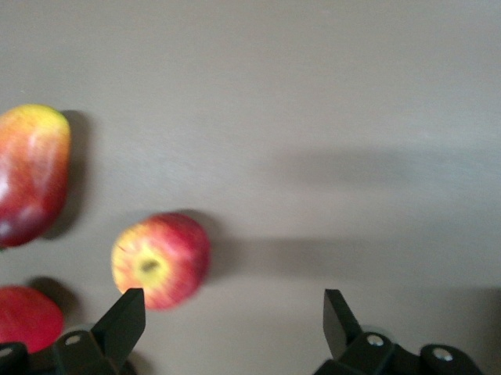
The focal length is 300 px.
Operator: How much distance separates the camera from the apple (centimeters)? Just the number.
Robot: 20.9
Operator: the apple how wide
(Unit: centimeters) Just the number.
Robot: 7.3
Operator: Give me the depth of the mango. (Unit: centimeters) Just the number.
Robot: 22.6
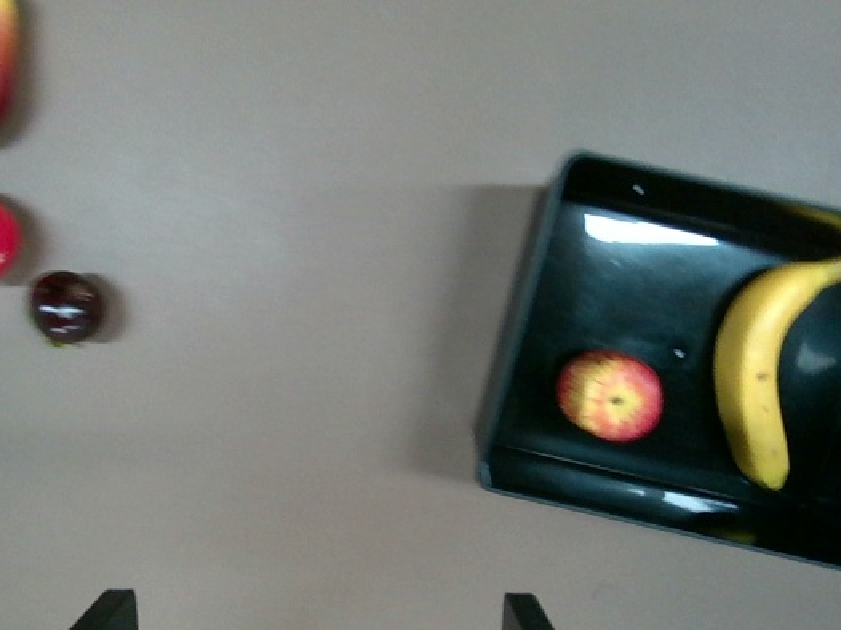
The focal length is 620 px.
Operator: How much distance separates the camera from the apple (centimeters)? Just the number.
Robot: 46.8
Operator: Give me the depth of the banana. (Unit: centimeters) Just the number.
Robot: 48.2
